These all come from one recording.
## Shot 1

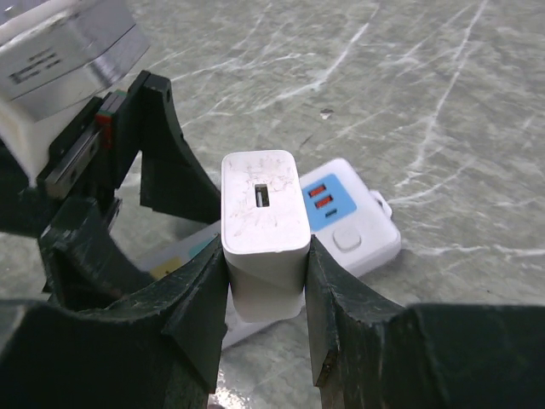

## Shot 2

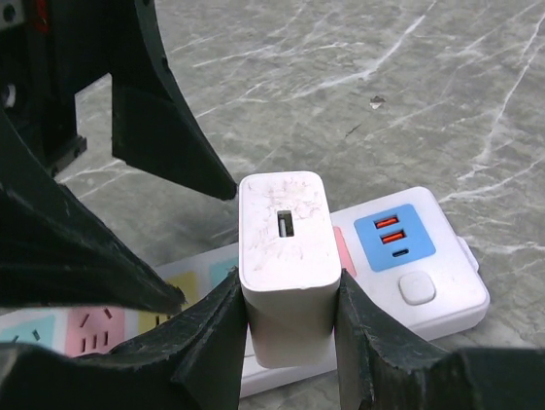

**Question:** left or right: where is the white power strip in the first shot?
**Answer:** right

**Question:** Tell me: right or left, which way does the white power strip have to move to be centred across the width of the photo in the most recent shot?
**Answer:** left

